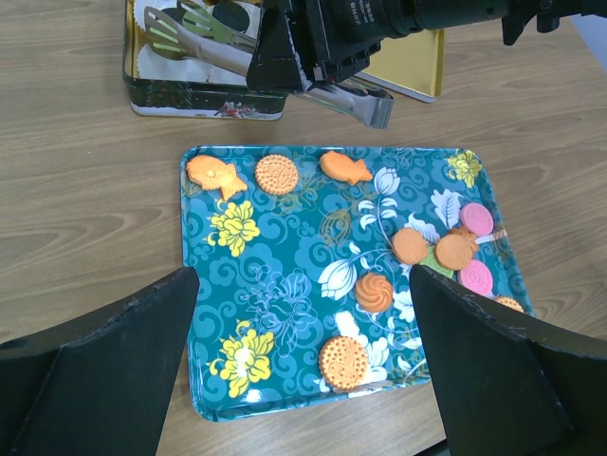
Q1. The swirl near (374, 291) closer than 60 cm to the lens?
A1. yes

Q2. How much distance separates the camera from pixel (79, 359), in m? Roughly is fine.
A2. approx. 0.07 m

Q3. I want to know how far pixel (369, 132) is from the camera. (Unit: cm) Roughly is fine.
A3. approx. 47 cm

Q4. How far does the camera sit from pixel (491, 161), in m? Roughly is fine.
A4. approx. 0.51 m

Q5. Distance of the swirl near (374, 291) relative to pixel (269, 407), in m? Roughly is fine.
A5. approx. 0.15 m

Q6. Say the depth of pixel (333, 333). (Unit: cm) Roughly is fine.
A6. approx. 37 cm

